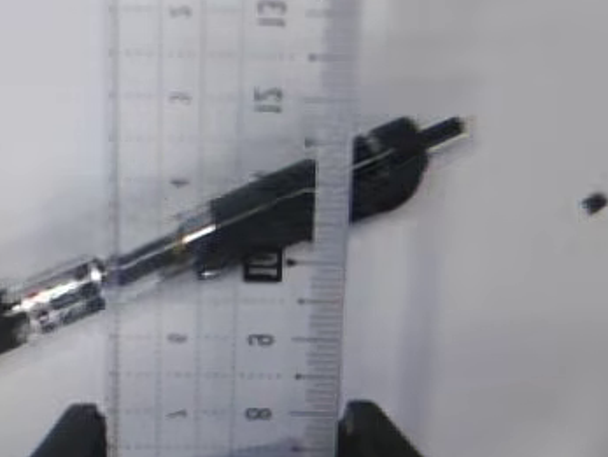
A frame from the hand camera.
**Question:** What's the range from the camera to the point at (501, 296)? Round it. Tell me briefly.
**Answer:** Roughly 7 in.

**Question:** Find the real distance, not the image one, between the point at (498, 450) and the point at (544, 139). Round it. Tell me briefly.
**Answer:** approx 3 in

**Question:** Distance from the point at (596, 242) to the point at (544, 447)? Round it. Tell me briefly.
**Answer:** About 2 in, straight-line.

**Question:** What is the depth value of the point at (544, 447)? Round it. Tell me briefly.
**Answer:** Somewhere near 8 in.

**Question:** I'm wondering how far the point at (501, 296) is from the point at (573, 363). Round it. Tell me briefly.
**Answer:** That's roughly 1 in.

